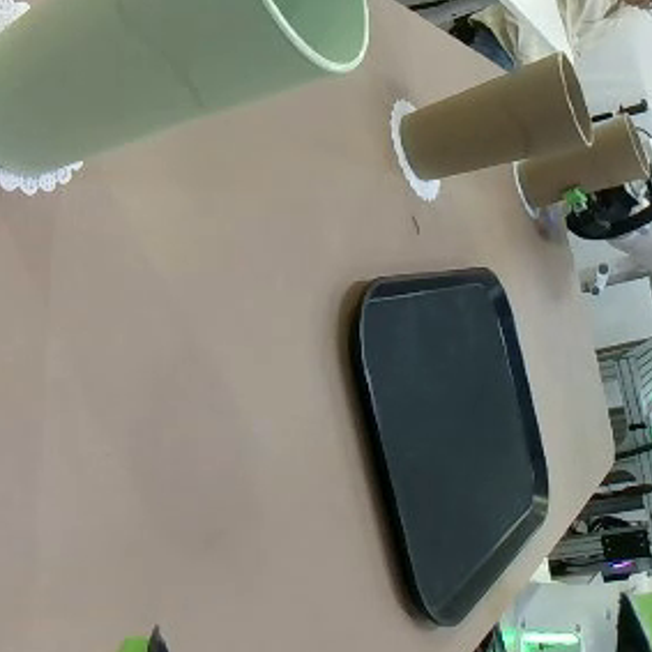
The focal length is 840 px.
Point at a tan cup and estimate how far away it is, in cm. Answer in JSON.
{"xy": [524, 114], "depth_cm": 70.0}
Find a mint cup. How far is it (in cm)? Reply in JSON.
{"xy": [231, 3], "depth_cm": 24.2}
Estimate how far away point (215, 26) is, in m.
0.250
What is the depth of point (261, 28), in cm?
24.8
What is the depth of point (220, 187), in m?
0.470
